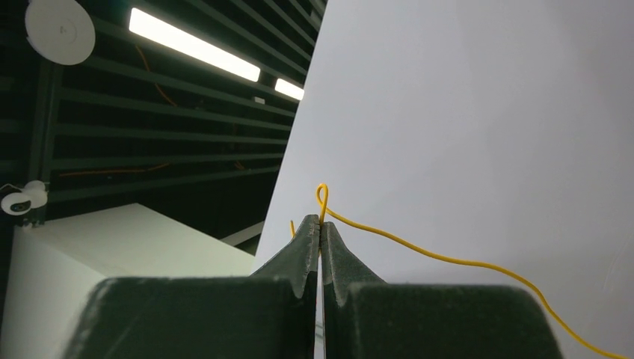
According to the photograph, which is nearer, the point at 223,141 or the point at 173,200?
the point at 173,200

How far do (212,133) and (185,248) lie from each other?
3.361ft

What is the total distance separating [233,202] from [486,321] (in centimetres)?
282.8

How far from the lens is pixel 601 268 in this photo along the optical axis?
1.967 feet

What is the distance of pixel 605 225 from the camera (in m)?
0.592

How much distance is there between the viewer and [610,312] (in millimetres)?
602

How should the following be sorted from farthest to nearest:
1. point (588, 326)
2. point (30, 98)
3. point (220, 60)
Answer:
point (220, 60), point (30, 98), point (588, 326)

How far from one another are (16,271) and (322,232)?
165.7cm

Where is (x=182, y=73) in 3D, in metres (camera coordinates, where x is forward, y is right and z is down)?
(1.813, -0.796, -0.617)

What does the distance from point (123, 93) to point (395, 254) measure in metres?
1.514

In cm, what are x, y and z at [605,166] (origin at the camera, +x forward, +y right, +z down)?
(58.4, 51.7, -3.0)

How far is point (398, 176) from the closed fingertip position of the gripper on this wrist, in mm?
568

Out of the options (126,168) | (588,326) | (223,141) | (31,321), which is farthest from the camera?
(223,141)

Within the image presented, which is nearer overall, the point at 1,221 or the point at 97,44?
the point at 1,221

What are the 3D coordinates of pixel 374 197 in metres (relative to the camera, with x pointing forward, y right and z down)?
(0.711, 0.113, 0.031)

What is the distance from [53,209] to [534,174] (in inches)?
68.26

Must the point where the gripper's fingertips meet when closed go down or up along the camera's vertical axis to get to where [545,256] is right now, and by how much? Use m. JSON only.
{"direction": "down", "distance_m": 0.125}

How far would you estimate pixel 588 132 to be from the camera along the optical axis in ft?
1.926

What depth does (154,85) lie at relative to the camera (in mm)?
1678

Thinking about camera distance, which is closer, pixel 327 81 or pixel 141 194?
pixel 327 81

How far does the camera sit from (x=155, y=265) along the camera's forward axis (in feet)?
4.115

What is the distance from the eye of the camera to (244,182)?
2.834 meters

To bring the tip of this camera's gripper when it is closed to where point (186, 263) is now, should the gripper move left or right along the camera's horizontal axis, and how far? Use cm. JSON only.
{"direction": "left", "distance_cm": 56.8}

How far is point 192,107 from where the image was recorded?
6.457 feet

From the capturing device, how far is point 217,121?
7.364 feet

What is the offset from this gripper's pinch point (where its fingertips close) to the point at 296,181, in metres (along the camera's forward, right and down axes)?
(0.611, -0.061, -0.022)

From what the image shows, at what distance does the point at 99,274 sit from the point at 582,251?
1.384 meters
